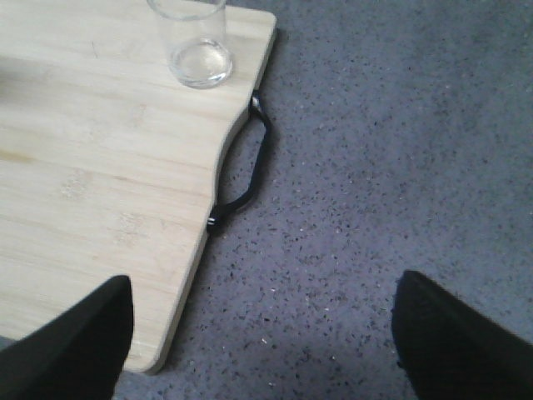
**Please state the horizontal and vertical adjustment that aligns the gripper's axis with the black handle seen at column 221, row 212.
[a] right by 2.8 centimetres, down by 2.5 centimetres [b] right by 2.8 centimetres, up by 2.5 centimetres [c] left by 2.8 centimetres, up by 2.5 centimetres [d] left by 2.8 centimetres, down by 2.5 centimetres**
d

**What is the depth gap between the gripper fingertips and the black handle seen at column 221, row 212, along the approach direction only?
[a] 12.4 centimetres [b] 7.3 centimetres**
a

